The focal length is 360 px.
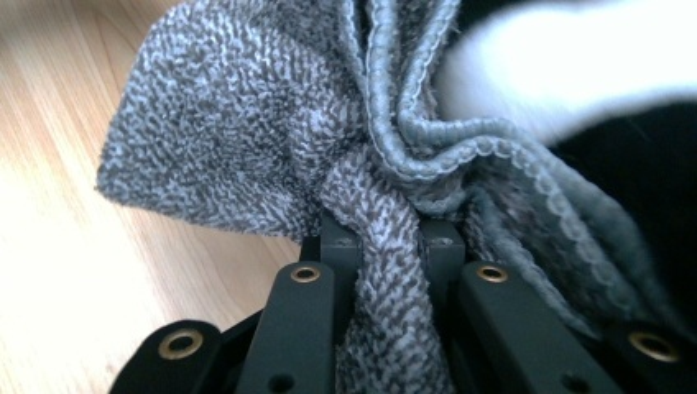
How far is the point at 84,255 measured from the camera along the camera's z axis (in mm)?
149

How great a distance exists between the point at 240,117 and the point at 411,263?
0.190ft

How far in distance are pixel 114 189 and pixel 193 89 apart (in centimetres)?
3.7

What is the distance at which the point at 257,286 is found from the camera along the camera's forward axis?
5.73 inches

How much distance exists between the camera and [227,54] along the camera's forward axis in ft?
0.301

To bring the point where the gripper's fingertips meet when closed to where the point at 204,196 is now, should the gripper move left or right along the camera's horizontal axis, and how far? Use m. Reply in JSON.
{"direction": "left", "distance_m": 0.050}

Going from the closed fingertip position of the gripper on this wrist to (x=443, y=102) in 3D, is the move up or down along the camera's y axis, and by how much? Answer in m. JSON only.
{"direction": "up", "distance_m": 0.030}

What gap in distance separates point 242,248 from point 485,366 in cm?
11.2

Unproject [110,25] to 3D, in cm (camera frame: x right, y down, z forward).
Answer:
(-12.6, -9.1, 18.8)

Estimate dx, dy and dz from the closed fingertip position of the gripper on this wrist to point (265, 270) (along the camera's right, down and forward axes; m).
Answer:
(-0.043, 0.024, 0.035)

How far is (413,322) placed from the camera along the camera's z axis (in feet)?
0.233

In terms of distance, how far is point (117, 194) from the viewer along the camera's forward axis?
10.1 centimetres

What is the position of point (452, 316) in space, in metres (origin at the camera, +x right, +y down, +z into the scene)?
(0.022, 0.025, 0.075)

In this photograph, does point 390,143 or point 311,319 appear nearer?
point 311,319

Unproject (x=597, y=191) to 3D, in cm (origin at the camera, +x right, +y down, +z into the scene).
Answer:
(5.4, -0.1, 7.7)

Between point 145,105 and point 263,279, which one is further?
point 263,279

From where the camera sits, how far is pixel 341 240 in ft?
0.259

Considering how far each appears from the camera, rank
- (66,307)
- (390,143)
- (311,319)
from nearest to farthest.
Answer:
(311,319) → (390,143) → (66,307)

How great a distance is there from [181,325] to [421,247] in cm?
4.9

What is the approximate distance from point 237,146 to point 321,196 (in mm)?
28

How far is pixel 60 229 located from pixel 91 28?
109mm

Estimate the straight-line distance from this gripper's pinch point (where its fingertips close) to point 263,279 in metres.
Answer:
0.061

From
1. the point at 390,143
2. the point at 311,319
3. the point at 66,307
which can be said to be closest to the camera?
the point at 311,319

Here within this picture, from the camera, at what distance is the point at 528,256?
3.22 inches

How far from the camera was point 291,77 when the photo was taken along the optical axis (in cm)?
9.2

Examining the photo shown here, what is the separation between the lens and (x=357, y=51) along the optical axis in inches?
3.41

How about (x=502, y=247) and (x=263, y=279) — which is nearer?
(x=502, y=247)
